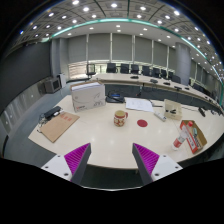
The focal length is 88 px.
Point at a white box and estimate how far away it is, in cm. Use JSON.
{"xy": [88, 96], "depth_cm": 75.9}
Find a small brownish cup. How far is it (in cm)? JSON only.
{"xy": [120, 117], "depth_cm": 60.7}
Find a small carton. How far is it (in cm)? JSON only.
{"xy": [172, 108], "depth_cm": 75.1}
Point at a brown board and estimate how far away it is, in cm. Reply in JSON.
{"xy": [58, 126], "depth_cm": 60.7}
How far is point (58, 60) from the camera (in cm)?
323.1
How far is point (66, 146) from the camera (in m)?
0.471
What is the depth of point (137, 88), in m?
3.553
